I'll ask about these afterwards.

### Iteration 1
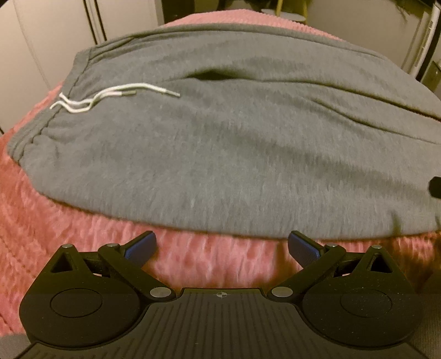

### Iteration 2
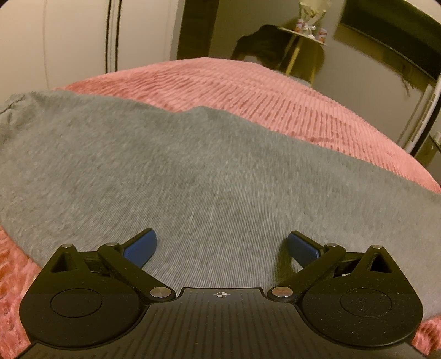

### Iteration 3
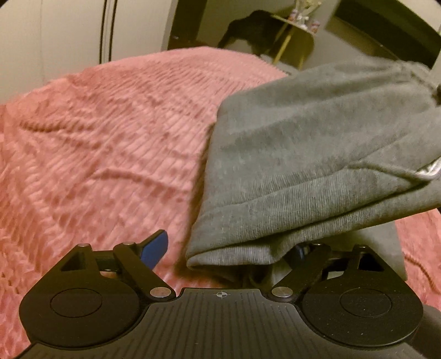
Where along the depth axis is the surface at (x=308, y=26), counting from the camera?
123.7 cm

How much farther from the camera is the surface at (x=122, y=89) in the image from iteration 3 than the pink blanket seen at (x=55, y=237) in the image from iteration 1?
14.3 cm

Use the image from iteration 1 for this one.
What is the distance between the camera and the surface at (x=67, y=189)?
17.8 cm

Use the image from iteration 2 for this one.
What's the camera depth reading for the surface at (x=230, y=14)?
185.1 cm

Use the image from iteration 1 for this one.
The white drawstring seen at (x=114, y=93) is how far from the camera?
25.5 cm

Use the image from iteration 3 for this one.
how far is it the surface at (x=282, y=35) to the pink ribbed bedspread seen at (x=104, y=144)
189.9 cm

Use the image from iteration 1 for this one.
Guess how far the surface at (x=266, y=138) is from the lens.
21.3 cm

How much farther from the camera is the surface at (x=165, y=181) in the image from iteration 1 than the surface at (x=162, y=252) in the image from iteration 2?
5.9 cm

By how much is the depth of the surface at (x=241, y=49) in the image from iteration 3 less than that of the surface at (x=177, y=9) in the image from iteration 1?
29.9 cm

